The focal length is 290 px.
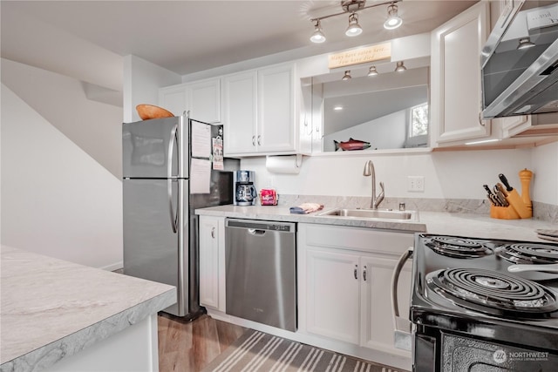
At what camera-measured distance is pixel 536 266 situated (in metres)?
0.81

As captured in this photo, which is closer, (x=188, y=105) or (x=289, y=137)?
(x=289, y=137)

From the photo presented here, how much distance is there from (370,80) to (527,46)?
5.14ft

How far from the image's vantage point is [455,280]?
730 mm

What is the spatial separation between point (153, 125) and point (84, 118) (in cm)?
211

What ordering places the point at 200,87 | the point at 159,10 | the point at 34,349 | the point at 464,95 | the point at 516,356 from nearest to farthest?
the point at 34,349 < the point at 516,356 < the point at 464,95 < the point at 159,10 < the point at 200,87

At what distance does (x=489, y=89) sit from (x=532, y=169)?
104 cm

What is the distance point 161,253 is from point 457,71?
8.17 ft

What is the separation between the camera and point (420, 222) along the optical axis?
5.56 feet

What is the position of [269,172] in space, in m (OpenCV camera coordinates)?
(-0.09, -0.13, 2.77)

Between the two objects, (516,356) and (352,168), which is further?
(352,168)

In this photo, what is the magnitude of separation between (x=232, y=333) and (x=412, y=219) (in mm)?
1546

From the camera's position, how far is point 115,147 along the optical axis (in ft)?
13.7

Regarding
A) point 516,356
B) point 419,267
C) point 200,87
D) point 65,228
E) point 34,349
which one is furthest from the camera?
point 65,228

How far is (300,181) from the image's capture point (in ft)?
8.85

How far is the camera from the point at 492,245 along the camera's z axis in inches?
44.5

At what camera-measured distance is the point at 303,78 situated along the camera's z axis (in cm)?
241

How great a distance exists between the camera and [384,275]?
5.67 ft

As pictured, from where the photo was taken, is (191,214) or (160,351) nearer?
(160,351)

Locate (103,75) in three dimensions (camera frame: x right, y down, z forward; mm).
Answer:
(-2097, -1322, 3469)

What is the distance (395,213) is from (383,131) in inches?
27.0

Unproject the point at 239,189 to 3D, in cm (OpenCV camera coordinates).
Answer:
(-38, 3, 277)

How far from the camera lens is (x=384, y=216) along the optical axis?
7.39 ft
